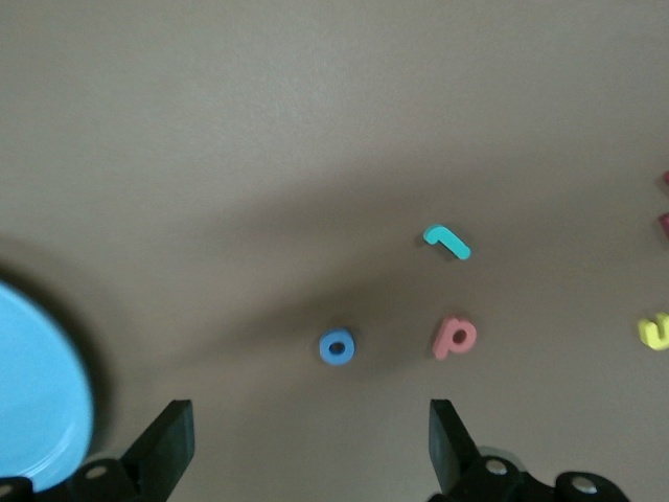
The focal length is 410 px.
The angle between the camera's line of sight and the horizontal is 76°.
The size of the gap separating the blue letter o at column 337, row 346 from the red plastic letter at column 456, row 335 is 2.3 inches.
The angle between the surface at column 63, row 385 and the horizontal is 23°.
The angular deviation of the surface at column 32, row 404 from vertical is 87°.
